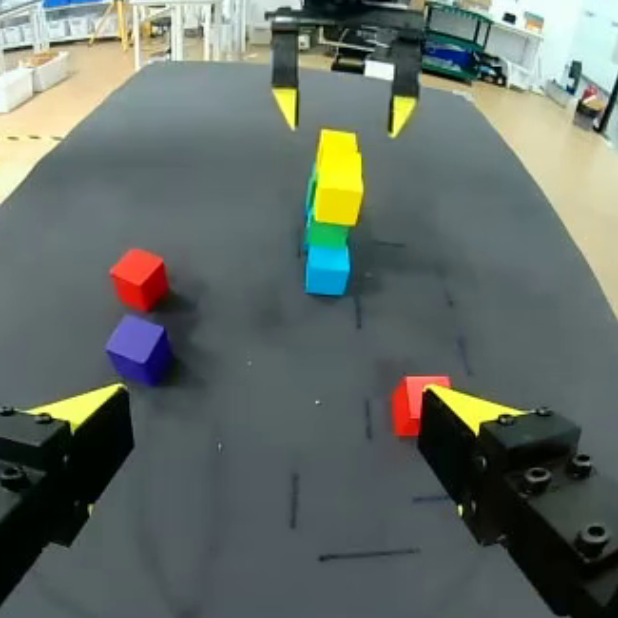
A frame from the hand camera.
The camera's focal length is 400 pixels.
Relative to the red cube located at column 139, row 274, which way is the yellow cube located at column 339, row 187 in the photo: right or left?

right

Does the purple cube located at column 139, row 350 need to be pushed right or left to be horizontally centred in the photo?

right

Given a 0.05 metres finger opening, is the yellow cube located at column 339, row 187 too wide? True or false?

false

quick one: in the image, would the purple cube located at column 139, row 350 go down or up to get to the yellow cube located at column 339, row 187?

up

